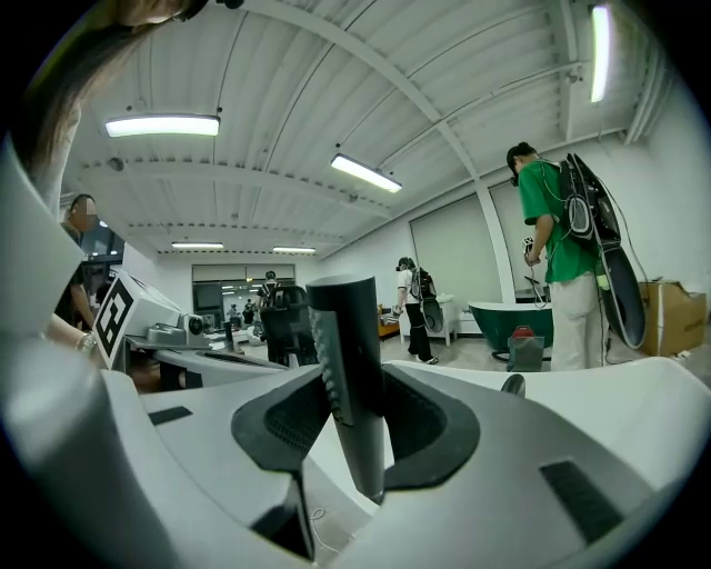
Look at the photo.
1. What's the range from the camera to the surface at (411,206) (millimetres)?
~3238 mm
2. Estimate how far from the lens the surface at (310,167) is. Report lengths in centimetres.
~210.2 cm
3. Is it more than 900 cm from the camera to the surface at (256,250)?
no
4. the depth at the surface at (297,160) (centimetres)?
~192.8 cm
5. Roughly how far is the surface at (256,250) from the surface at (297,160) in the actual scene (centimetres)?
~355.1 cm
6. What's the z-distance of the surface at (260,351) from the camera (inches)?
~140.3 in
